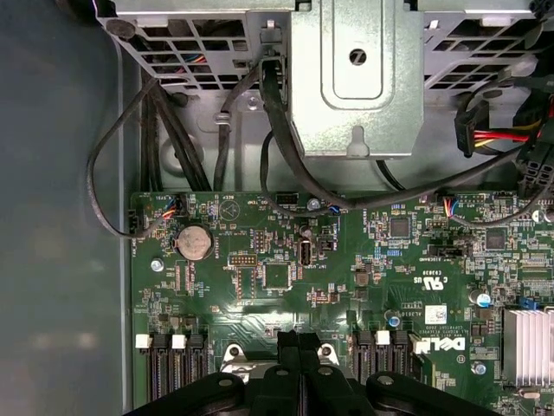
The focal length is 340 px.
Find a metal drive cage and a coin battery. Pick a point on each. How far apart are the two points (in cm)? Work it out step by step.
Metal drive cage: at (359, 78), depth ≈ 12.3 cm
Coin battery: at (195, 242), depth ≈ 20.0 cm
Difference in the image plane ≈ 10.2 cm
Depth difference = 20.0 − 12.3 = 7.7 cm
Straight-line distance = √(difference in the image plane² + depth difference²) = √(10.2² + 7.7²) = 12.8 cm
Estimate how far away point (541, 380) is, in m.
0.20
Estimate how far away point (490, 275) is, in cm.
20.6
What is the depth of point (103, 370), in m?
0.18
